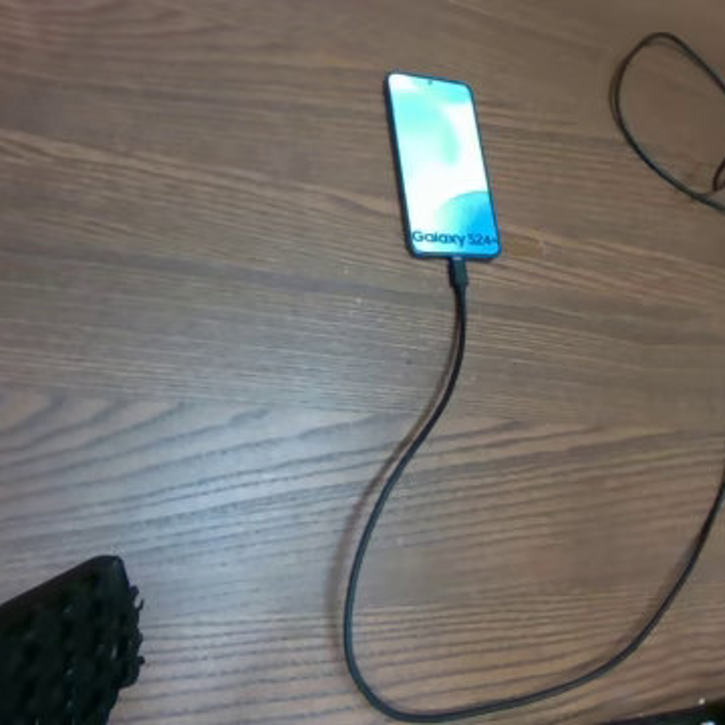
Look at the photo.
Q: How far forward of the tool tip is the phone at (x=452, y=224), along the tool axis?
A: 0.416 m
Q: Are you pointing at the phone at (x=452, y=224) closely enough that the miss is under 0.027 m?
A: No
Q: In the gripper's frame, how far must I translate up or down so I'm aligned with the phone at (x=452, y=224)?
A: Down: 0.050 m
